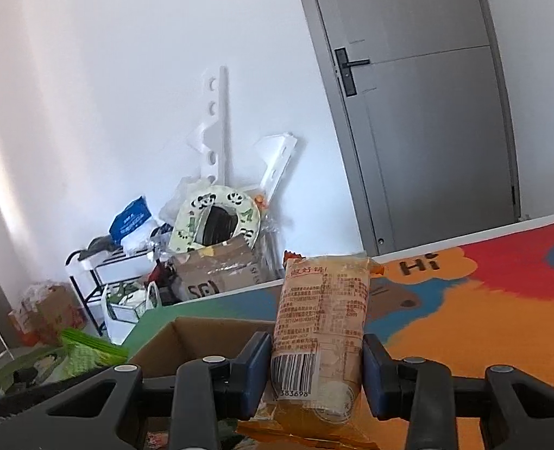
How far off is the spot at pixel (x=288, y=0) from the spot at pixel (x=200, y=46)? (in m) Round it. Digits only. 0.5
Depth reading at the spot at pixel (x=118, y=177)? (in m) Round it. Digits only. 2.1
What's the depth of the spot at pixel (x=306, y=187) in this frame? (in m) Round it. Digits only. 2.0
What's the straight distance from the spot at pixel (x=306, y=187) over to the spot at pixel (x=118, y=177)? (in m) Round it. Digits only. 1.0
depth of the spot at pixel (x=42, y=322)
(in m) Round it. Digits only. 2.2
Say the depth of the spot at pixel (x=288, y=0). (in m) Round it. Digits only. 1.7
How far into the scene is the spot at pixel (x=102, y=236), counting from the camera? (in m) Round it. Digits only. 2.2
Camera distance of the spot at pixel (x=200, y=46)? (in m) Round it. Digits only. 1.8
